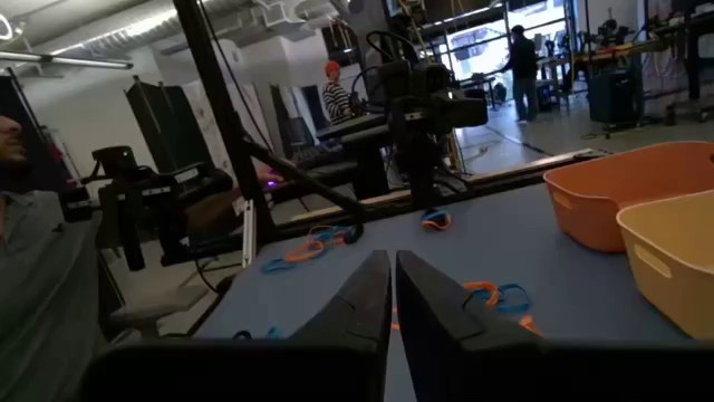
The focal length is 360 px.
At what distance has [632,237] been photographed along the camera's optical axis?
0.308 meters

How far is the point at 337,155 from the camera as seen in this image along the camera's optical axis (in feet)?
3.522

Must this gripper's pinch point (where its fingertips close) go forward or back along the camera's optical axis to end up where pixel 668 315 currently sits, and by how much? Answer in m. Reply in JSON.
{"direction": "forward", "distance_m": 0.187}

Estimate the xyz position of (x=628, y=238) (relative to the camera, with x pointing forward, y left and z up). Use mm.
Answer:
(315, -236, -31)

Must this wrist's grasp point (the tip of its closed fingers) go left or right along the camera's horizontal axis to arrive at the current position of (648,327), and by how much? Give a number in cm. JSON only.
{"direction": "right", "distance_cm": 23.4}

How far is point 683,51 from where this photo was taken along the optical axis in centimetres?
316.5

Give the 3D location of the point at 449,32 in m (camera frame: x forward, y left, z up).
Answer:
(3.787, -0.932, 1.781)

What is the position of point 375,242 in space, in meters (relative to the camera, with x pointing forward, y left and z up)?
(0.635, -0.026, -0.070)

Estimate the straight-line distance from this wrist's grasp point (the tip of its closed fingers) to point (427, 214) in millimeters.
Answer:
592

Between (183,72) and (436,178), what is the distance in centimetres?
342.8

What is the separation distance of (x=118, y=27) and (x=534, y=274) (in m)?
3.897

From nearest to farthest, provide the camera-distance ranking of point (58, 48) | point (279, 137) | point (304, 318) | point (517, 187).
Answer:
point (304, 318), point (517, 187), point (279, 137), point (58, 48)

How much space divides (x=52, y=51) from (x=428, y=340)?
4.330 meters

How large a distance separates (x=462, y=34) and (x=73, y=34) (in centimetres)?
366.1

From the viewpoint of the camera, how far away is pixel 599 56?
348.1 cm

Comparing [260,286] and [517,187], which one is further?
[517,187]

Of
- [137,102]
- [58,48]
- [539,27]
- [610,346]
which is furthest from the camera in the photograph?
[539,27]

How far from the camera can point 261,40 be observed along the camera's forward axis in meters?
2.590

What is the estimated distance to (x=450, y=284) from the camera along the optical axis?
3.17 inches

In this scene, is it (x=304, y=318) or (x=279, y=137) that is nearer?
(x=304, y=318)

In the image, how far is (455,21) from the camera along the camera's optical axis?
3755 millimetres

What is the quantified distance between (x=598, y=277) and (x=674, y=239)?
0.253 feet

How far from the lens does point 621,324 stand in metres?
0.316

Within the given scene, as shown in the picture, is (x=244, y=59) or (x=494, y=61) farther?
(x=494, y=61)

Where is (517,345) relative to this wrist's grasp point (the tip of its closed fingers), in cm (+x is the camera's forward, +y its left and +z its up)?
(-6.9, -0.7, 0.3)

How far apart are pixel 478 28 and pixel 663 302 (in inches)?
161.27

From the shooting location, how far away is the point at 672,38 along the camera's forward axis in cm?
317.6
